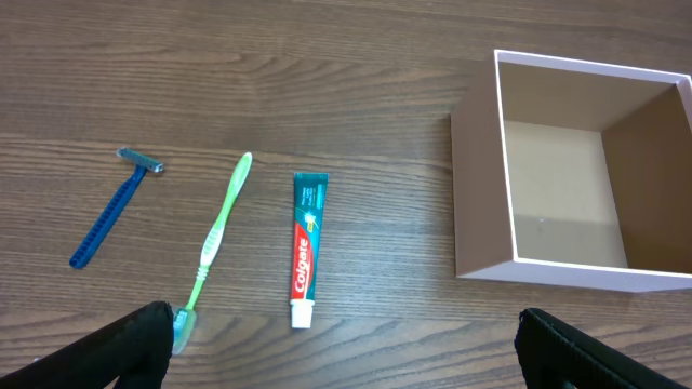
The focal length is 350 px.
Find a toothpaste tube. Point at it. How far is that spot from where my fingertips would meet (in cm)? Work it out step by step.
Where the fingertips would meet: pixel (343, 319), depth ≈ 9.5 cm
Toothpaste tube: pixel (310, 182), depth ≈ 34.6 cm
Forward = object depth − fingertip depth = 34.6 − 9.5 = 25.1 cm
Right of the fingertips ≈ -3.5 cm
Down from the fingertips ≈ -4.7 cm
Straight-line distance = √(forward² + right² + down²) = √(25.1² + (-3.5)² + (-4.7)²) = 25.8 cm
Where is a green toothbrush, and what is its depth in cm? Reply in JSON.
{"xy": [186, 317], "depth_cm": 29.6}
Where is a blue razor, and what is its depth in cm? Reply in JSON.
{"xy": [145, 163], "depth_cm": 33.1}
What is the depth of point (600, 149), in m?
0.40
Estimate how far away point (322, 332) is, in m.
0.31
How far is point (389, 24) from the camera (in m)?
0.44
